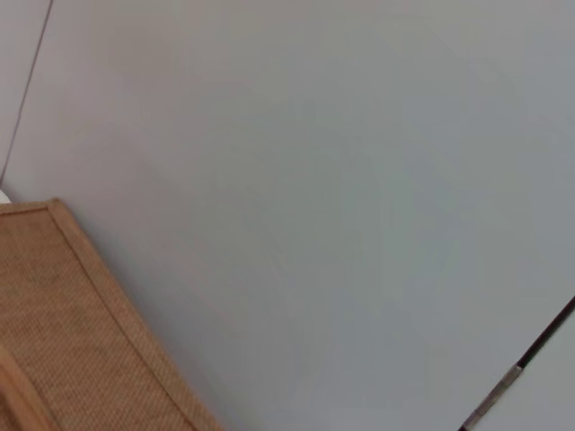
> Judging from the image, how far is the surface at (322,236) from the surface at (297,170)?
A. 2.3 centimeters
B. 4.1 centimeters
B
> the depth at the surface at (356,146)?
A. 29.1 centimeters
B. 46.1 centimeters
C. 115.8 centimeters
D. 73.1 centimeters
A
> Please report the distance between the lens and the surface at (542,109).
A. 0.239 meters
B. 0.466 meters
A
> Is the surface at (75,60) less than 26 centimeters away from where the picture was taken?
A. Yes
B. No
B
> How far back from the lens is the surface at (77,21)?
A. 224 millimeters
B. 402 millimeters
B
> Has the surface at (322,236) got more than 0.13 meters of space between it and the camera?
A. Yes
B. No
A
